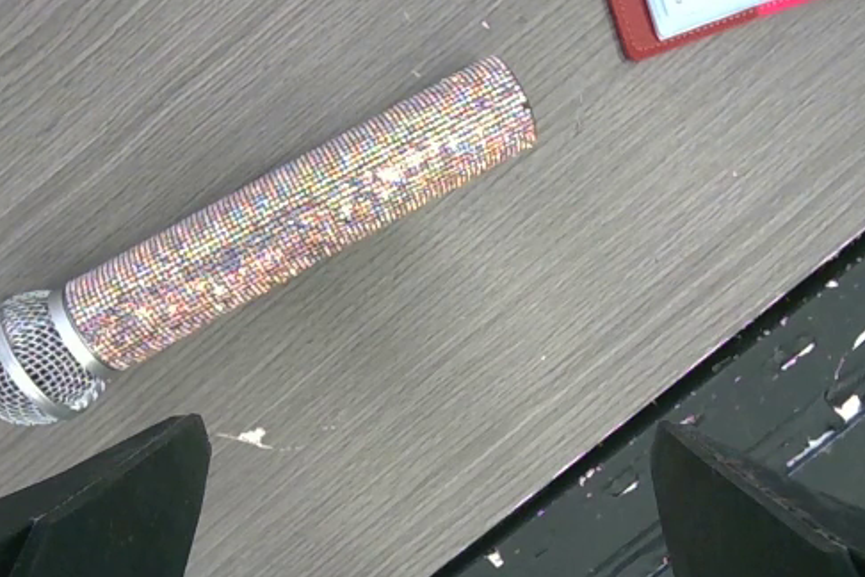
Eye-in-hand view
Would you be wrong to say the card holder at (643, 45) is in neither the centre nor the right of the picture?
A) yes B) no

A) yes

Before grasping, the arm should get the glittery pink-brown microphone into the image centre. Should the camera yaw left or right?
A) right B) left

B) left

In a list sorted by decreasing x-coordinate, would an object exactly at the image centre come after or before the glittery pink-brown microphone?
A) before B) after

A) before

